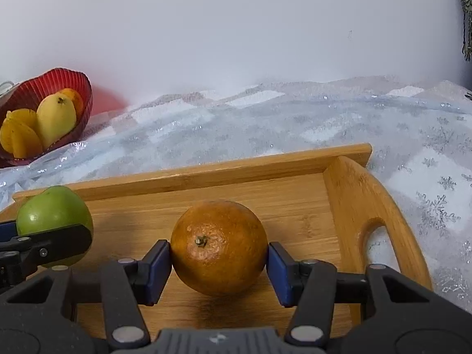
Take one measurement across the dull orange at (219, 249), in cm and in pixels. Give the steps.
Actual span ≈ 4.6 cm
Edge pixels: (219, 200), (219, 296)
Span in the image = 296 - 200 = 96 px
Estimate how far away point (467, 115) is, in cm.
28.8
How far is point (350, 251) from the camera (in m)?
0.171
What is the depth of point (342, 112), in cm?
34.9
